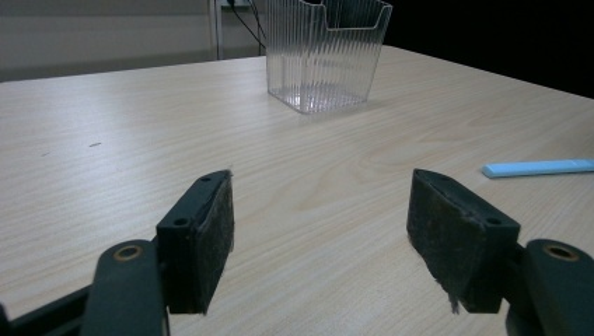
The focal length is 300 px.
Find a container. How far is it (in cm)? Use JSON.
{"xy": [324, 38], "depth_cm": 28.0}
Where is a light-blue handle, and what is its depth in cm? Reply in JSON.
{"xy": [507, 170], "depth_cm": 24.5}
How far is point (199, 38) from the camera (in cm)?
139.9
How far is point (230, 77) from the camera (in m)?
0.407
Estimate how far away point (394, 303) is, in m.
0.143
